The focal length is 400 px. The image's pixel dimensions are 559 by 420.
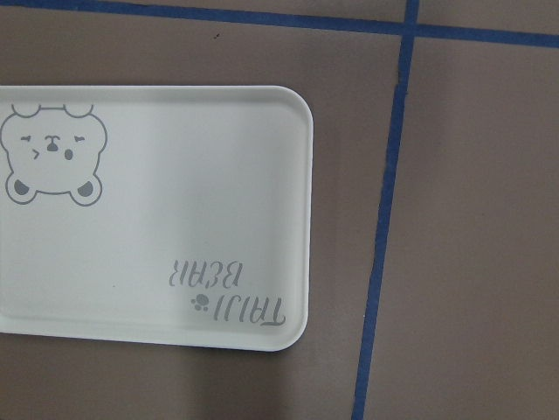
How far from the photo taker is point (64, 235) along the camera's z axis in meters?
0.367

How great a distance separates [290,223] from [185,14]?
20.1 cm

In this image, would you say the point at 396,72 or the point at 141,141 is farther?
the point at 141,141

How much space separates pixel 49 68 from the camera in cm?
36.1

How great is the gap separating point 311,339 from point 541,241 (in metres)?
0.207

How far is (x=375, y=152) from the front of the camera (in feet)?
1.107

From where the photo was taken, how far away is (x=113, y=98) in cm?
35.4

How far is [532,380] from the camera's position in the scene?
0.338m

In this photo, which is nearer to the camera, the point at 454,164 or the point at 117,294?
the point at 454,164

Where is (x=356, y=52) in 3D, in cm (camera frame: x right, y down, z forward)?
(6.3, -12.9, 33.5)

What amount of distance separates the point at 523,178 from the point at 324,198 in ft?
0.531

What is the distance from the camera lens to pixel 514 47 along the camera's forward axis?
0.322m

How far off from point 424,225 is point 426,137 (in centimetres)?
7.2

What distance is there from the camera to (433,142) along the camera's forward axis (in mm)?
333

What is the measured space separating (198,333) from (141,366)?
0.066 m

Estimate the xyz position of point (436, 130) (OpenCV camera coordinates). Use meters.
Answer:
(0.128, -0.064, 0.332)

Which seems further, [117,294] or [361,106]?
[117,294]

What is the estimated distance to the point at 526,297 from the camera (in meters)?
0.334

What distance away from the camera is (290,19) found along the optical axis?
0.338 metres

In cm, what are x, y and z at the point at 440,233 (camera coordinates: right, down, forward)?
(13.3, 2.0, 33.7)

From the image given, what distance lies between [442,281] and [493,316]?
5.1 cm
